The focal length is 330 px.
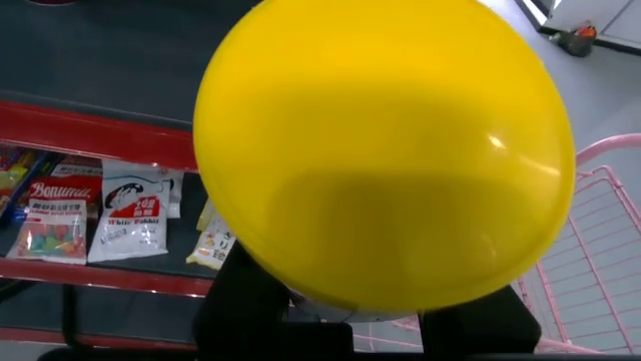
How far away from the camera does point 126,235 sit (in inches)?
24.58

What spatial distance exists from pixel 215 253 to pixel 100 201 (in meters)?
0.25

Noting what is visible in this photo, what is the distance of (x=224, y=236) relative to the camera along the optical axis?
0.66m

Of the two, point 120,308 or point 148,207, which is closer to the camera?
point 148,207

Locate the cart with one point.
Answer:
(601, 250)

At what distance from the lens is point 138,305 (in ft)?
3.03

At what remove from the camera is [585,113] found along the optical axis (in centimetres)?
229.7

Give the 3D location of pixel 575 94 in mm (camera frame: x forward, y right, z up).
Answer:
(2387, 1887, 630)

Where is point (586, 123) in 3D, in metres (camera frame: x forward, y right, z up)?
(2.239, 1.846, 0.391)

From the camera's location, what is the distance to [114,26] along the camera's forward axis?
14.88 inches

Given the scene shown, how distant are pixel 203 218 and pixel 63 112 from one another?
0.42m

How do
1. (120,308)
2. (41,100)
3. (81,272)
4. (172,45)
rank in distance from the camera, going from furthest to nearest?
(120,308)
(81,272)
(172,45)
(41,100)

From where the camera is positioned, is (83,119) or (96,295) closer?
(83,119)

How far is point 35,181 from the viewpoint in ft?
2.09

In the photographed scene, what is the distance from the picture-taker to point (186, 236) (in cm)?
66.9

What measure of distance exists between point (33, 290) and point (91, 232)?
0.48m

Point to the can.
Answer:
[381,150]

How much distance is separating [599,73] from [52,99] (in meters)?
3.43

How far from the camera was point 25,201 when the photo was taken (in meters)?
0.63
